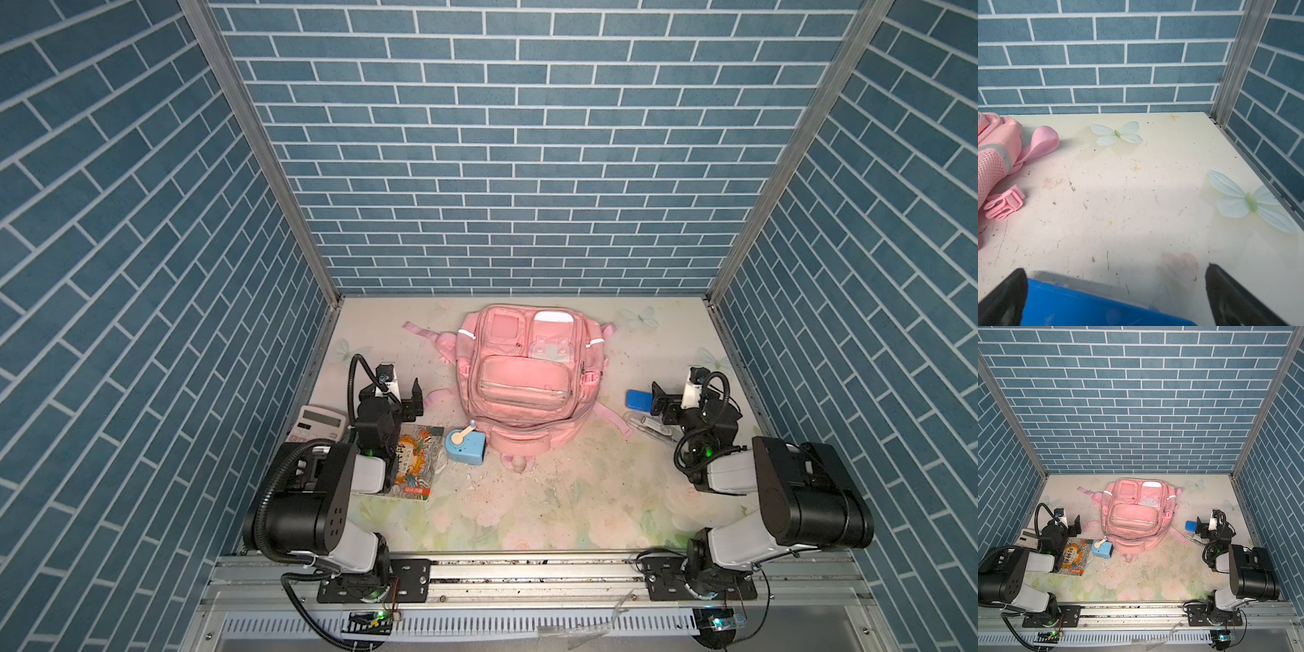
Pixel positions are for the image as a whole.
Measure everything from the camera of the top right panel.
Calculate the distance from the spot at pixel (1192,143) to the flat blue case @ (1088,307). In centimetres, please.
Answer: I'd say 30.0 cm.
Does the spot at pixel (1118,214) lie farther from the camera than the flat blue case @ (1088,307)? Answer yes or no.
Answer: yes
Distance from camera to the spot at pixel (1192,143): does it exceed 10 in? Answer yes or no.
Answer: yes
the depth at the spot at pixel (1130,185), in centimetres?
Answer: Depth: 26.7 cm.
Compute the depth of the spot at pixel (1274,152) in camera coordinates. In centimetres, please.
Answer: That's 38.2 cm.
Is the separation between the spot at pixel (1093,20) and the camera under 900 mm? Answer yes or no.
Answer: yes
